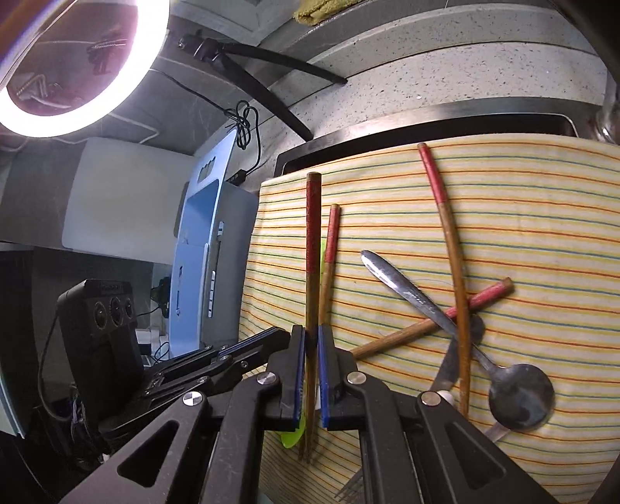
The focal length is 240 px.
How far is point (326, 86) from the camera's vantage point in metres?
0.261

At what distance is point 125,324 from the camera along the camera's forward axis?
139 mm

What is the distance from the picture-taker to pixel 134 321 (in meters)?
0.158

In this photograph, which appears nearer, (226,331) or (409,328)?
(409,328)

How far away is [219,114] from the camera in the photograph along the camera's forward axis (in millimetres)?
357

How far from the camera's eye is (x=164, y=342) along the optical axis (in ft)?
2.077

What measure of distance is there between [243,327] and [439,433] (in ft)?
0.784

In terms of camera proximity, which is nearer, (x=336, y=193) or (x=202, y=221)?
(x=336, y=193)

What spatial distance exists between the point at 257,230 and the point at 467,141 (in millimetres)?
213

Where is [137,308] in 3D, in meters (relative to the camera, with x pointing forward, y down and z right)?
(0.669, 0.135, -0.610)

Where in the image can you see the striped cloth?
(522, 216)

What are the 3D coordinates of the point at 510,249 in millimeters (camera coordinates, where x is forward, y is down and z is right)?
(95, -11, 106)

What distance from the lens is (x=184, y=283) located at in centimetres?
36.6

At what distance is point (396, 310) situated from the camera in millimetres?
142

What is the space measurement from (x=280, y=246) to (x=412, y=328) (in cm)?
14.3

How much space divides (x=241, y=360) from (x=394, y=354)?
0.097 metres

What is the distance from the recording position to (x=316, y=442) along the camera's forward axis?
0.170 metres

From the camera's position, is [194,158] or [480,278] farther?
[194,158]
